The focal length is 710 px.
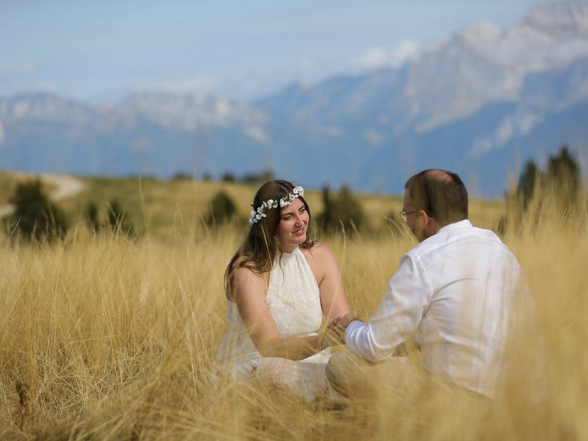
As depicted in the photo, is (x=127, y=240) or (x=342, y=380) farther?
(x=127, y=240)

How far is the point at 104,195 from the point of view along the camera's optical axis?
198 feet

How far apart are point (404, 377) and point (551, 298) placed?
2.47ft

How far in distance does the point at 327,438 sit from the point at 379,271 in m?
2.47

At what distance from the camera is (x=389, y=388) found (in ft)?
8.58

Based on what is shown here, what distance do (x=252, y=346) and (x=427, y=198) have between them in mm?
1573

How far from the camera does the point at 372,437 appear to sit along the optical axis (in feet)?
8.44

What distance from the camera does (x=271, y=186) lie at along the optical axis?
3911 millimetres

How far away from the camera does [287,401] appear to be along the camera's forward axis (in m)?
3.05

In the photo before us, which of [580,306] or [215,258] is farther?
[215,258]

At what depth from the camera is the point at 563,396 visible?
79.0 inches

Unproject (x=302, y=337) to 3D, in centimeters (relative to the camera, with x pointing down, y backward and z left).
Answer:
(59, -354, -4)

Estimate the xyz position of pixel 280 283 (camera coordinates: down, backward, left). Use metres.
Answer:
(0.36, -4.02, 0.07)

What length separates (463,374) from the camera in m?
2.70

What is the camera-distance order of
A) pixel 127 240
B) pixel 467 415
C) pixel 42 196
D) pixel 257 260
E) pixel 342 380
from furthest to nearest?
pixel 42 196, pixel 127 240, pixel 257 260, pixel 342 380, pixel 467 415

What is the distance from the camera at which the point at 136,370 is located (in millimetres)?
3961

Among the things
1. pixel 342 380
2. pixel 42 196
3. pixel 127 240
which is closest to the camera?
pixel 342 380

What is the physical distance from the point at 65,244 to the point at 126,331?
2002 millimetres

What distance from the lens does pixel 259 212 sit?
3929mm

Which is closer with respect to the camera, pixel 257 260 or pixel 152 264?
pixel 257 260

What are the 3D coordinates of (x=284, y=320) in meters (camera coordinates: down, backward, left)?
(0.57, -4.04, 0.05)

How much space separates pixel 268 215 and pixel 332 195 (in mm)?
33495

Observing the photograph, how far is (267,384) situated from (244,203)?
5210 centimetres
